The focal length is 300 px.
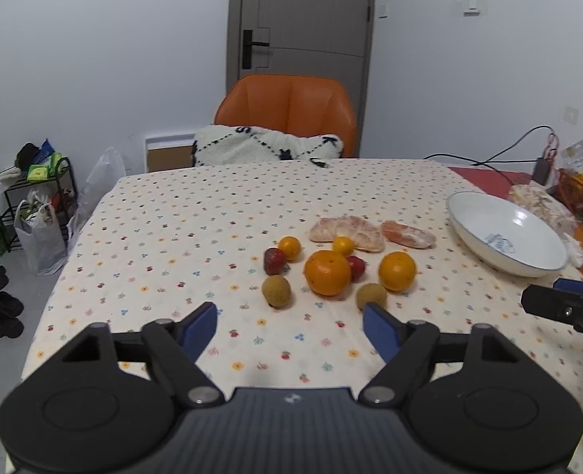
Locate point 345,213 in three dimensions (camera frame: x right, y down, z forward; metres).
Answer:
(0.074, -0.033, 0.413)

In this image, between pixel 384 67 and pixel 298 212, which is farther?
pixel 384 67

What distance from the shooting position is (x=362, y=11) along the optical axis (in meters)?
1.433

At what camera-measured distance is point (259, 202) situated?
1.399 feet

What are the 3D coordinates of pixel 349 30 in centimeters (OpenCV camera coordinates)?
(35.0, -125.3, 149.2)

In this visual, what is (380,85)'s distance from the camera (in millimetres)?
1574

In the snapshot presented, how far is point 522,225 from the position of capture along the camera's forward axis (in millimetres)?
380

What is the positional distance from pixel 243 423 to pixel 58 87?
1952mm

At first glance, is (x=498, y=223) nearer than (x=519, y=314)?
No

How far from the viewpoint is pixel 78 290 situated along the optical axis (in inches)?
9.77

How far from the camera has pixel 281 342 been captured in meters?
0.227

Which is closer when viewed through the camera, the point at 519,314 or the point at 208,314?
the point at 208,314

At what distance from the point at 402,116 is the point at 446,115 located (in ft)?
1.107

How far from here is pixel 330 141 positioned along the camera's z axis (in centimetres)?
89.8

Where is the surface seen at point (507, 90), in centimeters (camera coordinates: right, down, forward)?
(79.5, -53.8, 79.3)

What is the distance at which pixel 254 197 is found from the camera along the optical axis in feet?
1.442

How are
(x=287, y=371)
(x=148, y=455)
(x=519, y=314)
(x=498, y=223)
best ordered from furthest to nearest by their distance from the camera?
(x=498, y=223)
(x=519, y=314)
(x=287, y=371)
(x=148, y=455)

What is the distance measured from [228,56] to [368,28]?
2.903 ft

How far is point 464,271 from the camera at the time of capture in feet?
1.019

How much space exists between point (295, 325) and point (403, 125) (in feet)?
4.960

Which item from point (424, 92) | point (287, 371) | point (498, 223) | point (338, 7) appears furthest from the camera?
point (338, 7)

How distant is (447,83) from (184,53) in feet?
4.402

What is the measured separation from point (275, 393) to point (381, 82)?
1.856 metres
